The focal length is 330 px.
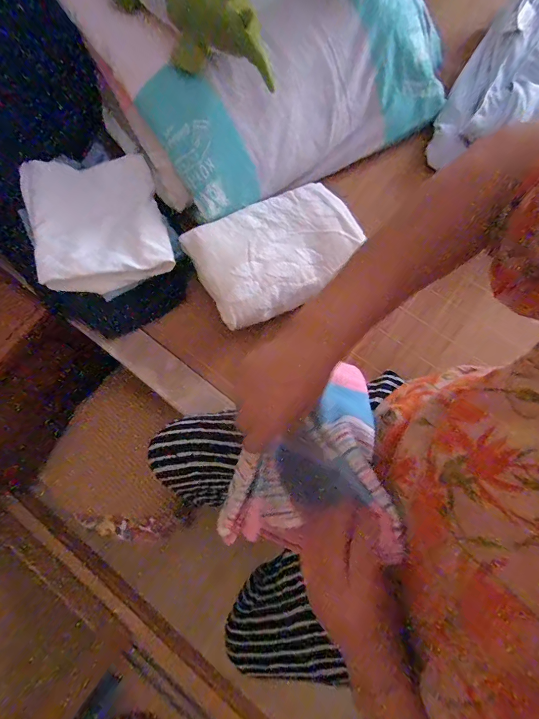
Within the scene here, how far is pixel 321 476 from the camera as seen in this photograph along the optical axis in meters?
0.32

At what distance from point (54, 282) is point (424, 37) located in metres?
0.77

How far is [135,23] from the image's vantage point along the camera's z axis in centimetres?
49.4

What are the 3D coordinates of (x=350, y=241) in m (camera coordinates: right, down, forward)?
(0.130, -0.190, 0.539)

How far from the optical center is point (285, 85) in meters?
0.55

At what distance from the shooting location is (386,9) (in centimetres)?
56.1

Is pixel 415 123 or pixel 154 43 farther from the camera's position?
pixel 415 123

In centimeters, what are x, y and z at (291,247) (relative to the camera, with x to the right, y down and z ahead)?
(3.5, -18.1, 54.0)

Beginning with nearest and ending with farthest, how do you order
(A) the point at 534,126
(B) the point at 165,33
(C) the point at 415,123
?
(B) the point at 165,33, (A) the point at 534,126, (C) the point at 415,123

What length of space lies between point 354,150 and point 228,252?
341 mm

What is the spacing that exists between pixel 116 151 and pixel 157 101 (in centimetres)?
15.6

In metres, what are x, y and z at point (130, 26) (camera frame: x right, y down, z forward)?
(-0.206, -0.493, 0.496)

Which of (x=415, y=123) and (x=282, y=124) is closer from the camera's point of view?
(x=282, y=124)

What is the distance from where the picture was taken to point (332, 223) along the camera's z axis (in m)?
0.55

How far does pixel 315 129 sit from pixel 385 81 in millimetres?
152

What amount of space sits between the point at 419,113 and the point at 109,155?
586 mm

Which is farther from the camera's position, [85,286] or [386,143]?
[386,143]

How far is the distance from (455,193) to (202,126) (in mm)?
495

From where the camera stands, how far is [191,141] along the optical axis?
524 millimetres

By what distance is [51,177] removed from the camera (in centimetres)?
58.5

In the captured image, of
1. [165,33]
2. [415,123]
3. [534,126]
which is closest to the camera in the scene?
[165,33]

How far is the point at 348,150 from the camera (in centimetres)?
63.9

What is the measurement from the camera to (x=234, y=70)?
517 millimetres
